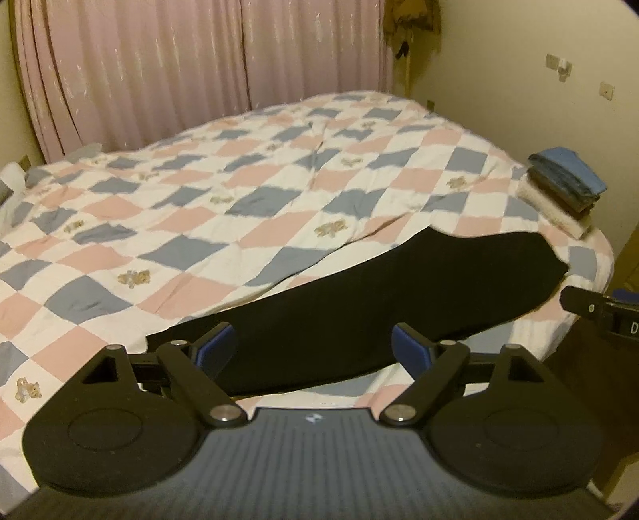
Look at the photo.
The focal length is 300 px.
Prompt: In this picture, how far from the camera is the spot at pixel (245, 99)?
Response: 1.76 m

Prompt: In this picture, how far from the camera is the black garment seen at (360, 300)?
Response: 0.54 m

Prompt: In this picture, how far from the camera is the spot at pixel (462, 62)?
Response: 1.66 m

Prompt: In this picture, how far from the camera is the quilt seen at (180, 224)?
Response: 0.75 m

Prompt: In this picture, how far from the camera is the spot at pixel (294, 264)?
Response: 0.64 m

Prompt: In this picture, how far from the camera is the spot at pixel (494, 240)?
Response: 0.62 m

